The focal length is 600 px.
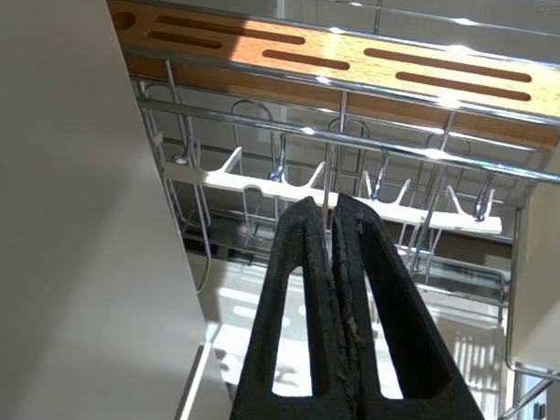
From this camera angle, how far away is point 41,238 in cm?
19.7

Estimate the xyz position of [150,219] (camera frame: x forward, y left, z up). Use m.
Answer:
(0.304, 0.067, -0.005)

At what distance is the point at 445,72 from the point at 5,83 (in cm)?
32.3

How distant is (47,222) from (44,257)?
12 millimetres

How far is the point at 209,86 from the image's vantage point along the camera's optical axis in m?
0.454

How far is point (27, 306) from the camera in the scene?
0.640ft

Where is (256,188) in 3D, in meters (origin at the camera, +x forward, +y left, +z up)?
(0.472, 0.019, 0.016)

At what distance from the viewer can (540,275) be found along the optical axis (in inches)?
17.61

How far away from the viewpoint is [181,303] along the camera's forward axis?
38.9 cm

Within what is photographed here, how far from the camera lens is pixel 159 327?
343mm

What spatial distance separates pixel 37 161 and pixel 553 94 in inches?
13.50

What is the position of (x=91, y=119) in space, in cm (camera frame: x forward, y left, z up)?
(22.2, 7.1, 3.4)

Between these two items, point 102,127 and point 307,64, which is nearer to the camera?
point 102,127

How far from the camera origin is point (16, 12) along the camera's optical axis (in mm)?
165

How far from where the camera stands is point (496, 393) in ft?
2.641

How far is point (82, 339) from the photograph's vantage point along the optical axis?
0.242 meters

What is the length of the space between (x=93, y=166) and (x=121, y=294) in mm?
75

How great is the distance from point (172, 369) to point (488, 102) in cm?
27.7
